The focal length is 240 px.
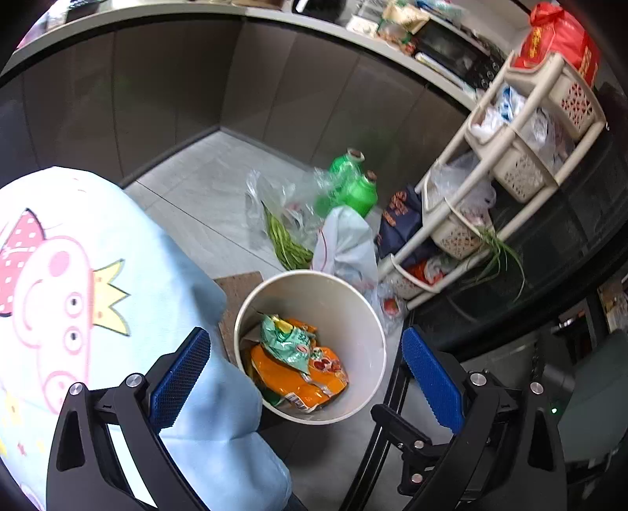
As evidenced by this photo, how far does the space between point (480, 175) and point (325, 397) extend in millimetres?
586

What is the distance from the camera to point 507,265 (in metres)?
0.503

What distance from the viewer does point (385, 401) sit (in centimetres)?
72.4

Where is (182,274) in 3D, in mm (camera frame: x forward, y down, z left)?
(171, 8, 99)

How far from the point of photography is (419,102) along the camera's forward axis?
29.74 inches

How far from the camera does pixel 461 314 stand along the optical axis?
633mm

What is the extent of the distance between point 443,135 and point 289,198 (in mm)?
732

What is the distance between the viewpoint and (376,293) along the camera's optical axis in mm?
851

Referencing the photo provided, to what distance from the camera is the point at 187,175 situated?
97.5 cm

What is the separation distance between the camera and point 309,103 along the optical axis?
953 millimetres

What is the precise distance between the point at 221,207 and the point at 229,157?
0.382 metres

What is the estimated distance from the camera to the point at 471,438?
0.129ft

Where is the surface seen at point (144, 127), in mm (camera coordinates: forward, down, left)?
(713, -569, 685)

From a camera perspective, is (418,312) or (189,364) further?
(418,312)

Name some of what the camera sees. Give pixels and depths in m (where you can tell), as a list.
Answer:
- cartoon pig (98, 294)
- orange snack wrapper (282, 377): 0.310 m
- crumpled green wrapper (286, 341): 0.327 m
- cream basket rack (510, 157)
- cream round bin (345, 314): 0.362 m

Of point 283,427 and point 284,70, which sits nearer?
point 283,427

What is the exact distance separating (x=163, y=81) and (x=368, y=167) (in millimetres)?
1026

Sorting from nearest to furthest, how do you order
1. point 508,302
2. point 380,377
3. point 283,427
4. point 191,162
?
point 380,377, point 508,302, point 283,427, point 191,162
